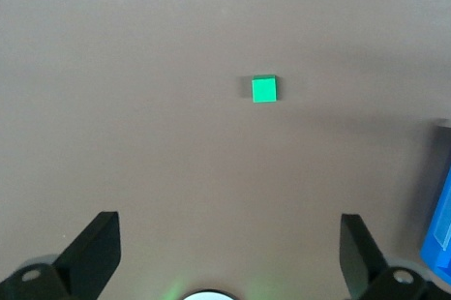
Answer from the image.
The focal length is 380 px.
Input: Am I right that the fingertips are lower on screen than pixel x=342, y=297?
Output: No.
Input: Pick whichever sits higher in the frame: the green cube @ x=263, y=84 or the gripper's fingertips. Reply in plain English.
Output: The green cube @ x=263, y=84 is higher in the frame.
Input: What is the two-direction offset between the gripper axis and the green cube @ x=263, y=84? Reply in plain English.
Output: Move 2.4 cm right and 4.4 cm up.
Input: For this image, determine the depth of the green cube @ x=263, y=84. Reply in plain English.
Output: The camera is 57.0 cm from the green cube @ x=263, y=84.
